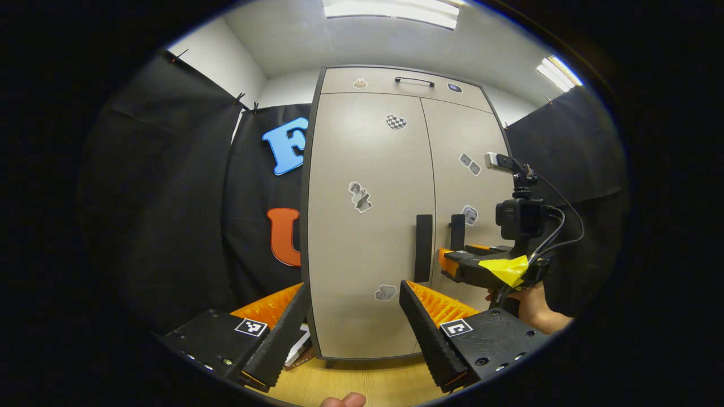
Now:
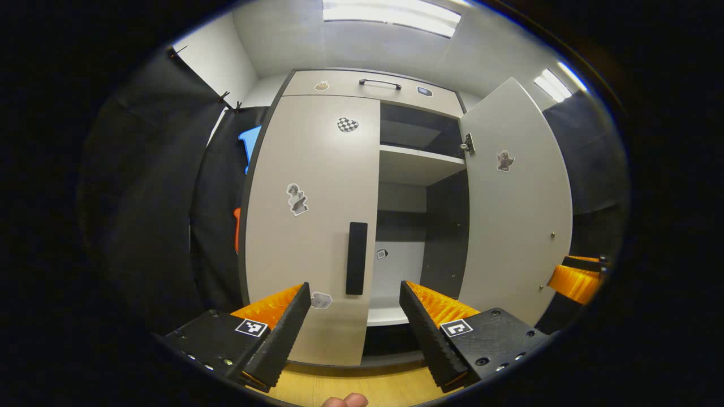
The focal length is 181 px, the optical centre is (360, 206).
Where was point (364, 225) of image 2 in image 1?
[429, 216]
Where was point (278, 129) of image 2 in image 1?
[325, 128]
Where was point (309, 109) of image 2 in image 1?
[354, 107]
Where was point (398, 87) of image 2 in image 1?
[431, 84]
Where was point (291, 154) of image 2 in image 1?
[346, 152]
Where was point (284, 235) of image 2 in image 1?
[351, 233]
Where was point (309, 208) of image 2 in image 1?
[373, 204]
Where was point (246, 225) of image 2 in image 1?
[308, 225]
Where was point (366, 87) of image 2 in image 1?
[402, 85]
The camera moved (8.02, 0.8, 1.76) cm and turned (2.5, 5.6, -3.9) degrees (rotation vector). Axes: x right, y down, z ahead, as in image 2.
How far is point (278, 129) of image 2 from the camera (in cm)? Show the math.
Same point in image 1: (325, 128)
Lens distortion: too large to triangulate
Depth by eye: about 31.1 cm
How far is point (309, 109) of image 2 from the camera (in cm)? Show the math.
Same point in image 1: (354, 107)
Lens distortion: too large to triangulate
Depth by eye: about 32.8 cm
